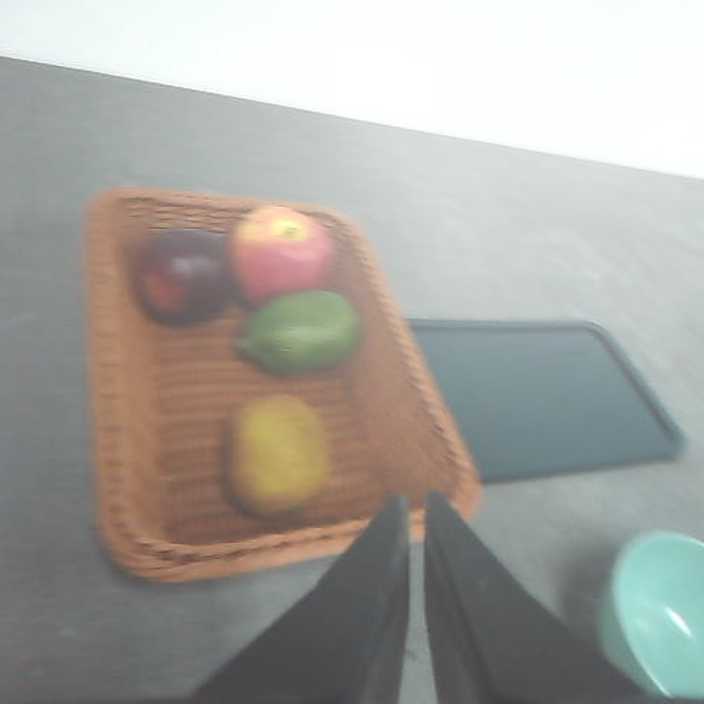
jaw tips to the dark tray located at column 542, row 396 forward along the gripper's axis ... 40.0 cm
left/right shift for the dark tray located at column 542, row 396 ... right by 10.2 cm
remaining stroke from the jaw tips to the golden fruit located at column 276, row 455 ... 21.2 cm
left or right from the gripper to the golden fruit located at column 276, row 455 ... left
